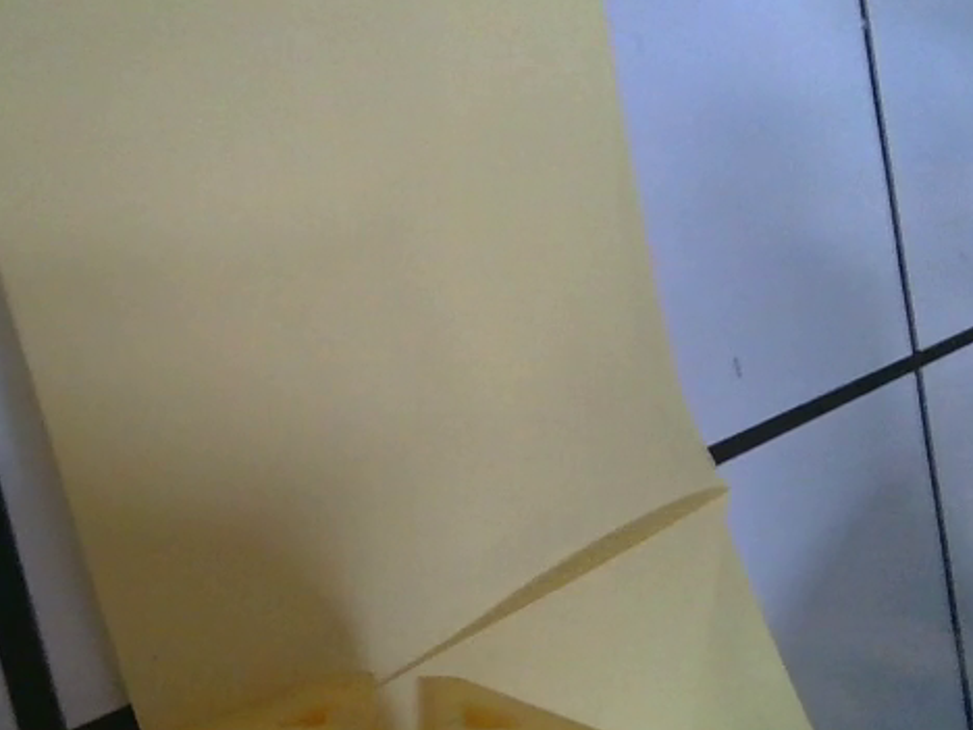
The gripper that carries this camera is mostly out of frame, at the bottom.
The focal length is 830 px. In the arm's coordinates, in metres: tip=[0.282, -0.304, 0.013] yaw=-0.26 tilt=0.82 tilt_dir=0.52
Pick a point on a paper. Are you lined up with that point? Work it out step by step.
Paper: pixel (342, 288)
Where the gripper would land if lowered vertically: (365, 706)
Error right in the image ≈ -0.004 m
Error up in the image ≈ 0.050 m
Image right, in the arm's axes = (cos(yaw), sin(yaw)) = (cos(-0.26), sin(-0.26)) = (0.966, -0.257)
Image up, in the arm's axes = (-sin(yaw), cos(yaw)) = (0.257, 0.966)
Move = error right × image right + error up × image up = -0.004 × (0.966, -0.257) + 0.050 × (0.257, 0.966) = (0.009, 0.049) m
Goal = tip + move = (0.282, -0.304) + (0.009, 0.049) = (0.291, -0.255) m
Distance to move = √(0.009² + 0.049²) = 0.050 m
Lined up (within 0.02 m)? 0.050 ≥ 0.02, so no
